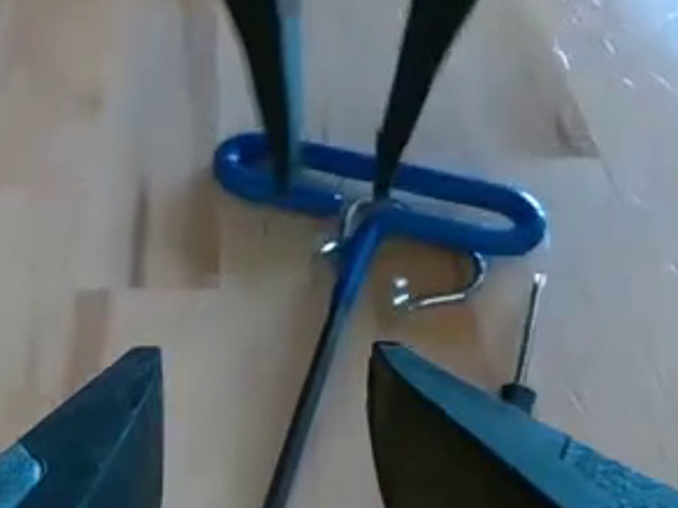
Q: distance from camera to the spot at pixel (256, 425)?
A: Maybe 19.7 cm.
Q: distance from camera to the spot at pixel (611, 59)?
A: Maybe 31.5 cm.
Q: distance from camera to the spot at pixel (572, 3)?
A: Maybe 33.7 cm.
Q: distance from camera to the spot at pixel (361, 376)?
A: Maybe 21.1 cm.
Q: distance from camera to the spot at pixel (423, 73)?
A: Maybe 20.8 cm.
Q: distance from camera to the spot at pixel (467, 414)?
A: Maybe 8.4 cm.
